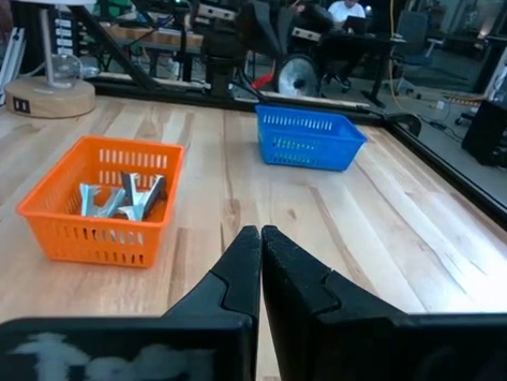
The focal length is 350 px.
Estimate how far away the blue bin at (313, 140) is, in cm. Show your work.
True span ≈ 14.7 cm
Edge pixels: (258, 133), (362, 144)
Span in pixels = √((362 - 258)² + (144 - 133)²) = 105 px
Distance = focal length · true span / span in pixels = 350 · 14.7 / 105 = 49.0 cm
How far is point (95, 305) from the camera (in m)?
0.26
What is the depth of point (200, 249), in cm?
33.1
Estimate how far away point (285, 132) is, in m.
0.48
